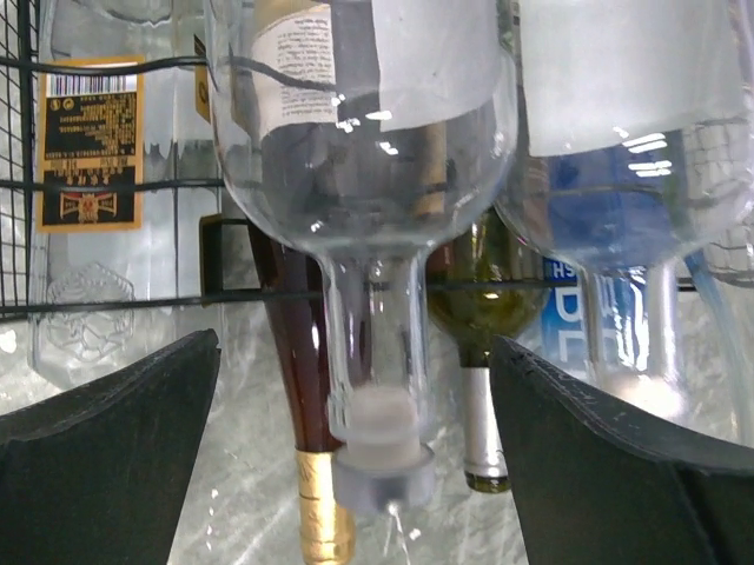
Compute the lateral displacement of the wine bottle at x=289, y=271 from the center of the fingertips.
left: 3.5 cm
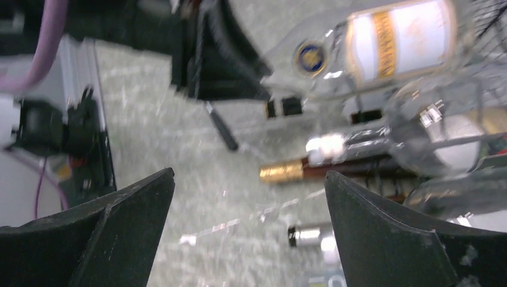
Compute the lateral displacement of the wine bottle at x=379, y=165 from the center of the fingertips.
right: 15.8 cm
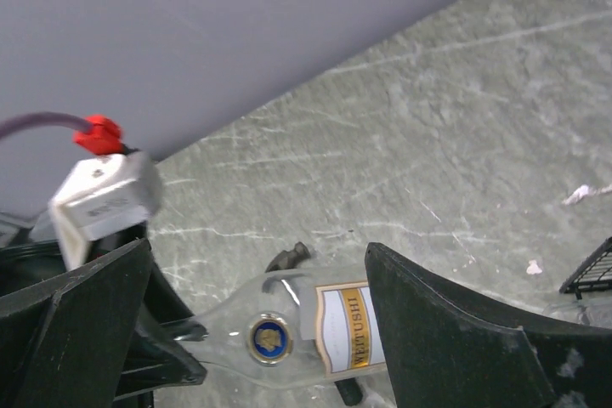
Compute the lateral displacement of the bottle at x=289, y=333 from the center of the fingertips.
right: 1.9 cm
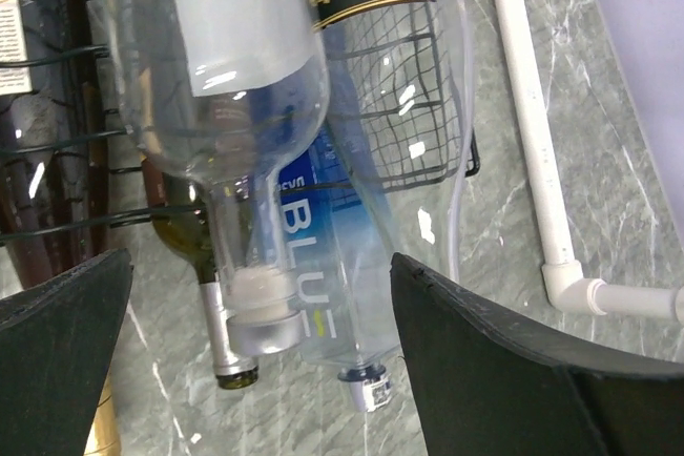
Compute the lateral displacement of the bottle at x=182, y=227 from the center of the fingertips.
left: 5.3 cm
